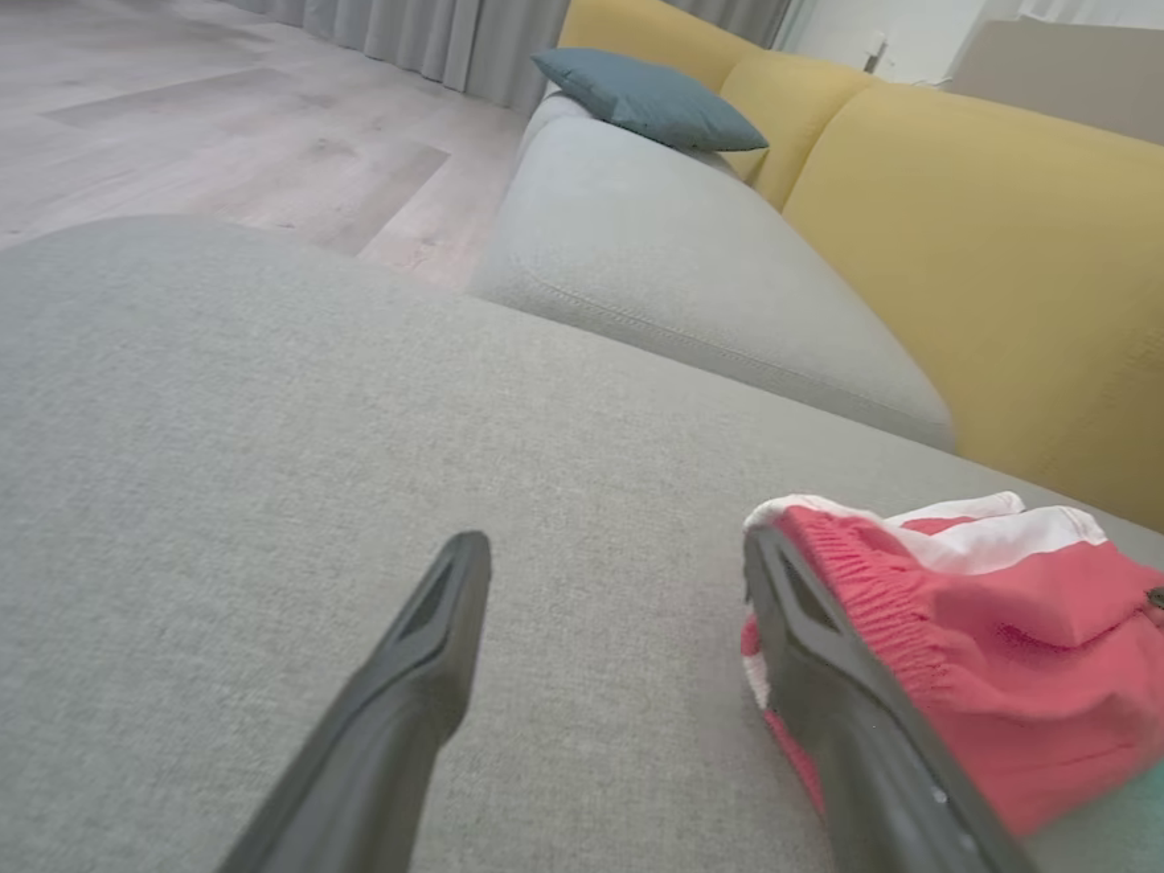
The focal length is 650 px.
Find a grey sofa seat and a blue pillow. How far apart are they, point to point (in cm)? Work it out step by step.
Grey sofa seat: at (140, 449), depth ≈ 22.0 cm
Blue pillow: at (634, 91), depth ≈ 151.3 cm
Gap across the image ≈ 96.0 cm
Depth gap = 151.3 − 22.0 = 129.3 cm
Distance = √(gap across the image² + depth gap²) = √(96.0² + 129.3²) = 161.0 cm
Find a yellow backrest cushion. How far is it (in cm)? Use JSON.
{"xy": [1146, 310], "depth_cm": 60.7}
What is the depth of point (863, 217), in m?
1.170
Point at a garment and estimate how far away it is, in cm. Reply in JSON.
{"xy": [992, 594], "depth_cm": 21.1}
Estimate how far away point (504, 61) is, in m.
3.206
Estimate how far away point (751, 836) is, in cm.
19.0
